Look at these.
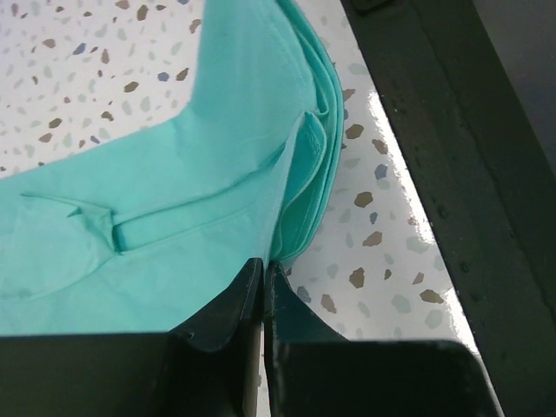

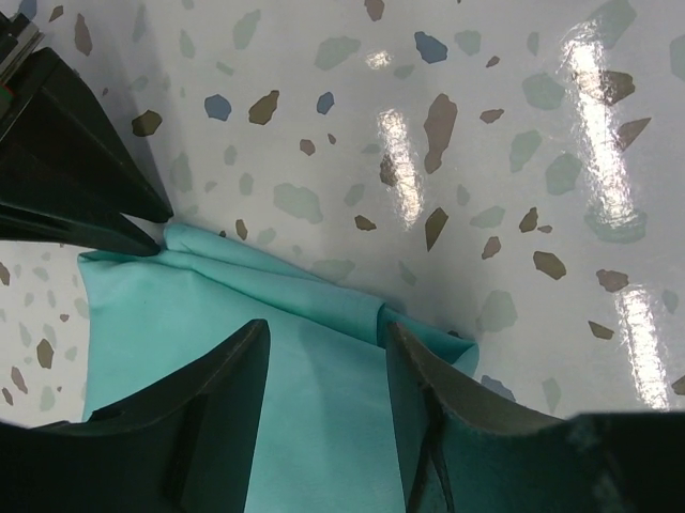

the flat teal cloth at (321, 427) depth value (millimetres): 191
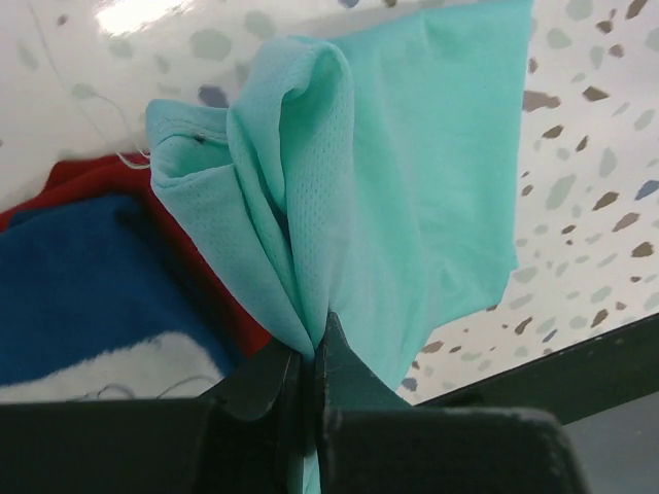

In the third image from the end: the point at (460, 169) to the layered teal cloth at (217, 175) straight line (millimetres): 245
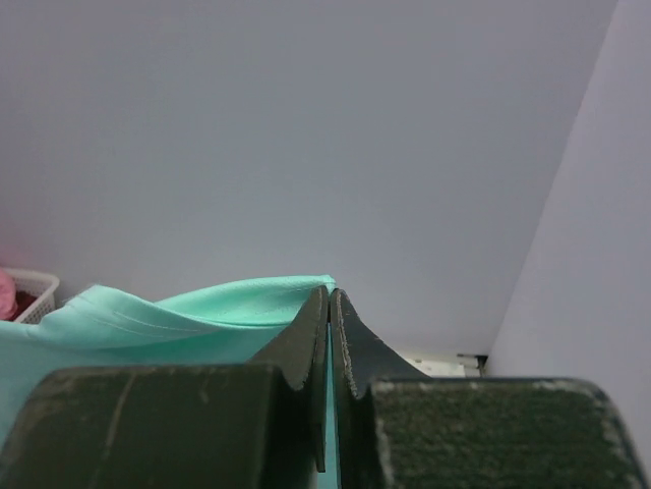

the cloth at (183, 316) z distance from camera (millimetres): 149
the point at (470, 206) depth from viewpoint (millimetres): 665
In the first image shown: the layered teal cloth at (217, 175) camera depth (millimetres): 370
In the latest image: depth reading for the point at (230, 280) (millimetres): 821
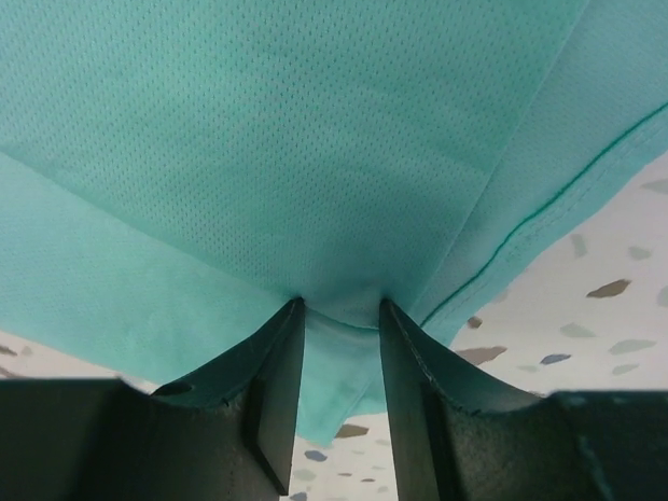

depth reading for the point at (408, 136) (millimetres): 105
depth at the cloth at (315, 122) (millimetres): 104
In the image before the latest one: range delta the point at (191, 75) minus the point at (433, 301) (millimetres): -192
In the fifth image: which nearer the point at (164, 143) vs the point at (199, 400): point at (199, 400)
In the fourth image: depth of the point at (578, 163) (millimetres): 554
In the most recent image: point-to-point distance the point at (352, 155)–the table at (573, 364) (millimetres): 130
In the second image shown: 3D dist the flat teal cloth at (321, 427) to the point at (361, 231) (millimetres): 91
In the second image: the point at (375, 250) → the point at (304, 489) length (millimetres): 117
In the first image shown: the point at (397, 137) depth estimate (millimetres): 335
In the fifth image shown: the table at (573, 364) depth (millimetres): 168
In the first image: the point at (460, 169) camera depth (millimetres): 315
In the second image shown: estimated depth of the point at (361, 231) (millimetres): 189
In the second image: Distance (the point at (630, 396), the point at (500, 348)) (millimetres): 52
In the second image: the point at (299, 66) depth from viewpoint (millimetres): 186
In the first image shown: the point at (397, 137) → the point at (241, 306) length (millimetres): 290
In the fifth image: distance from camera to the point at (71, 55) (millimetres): 97
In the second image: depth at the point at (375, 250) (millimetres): 188
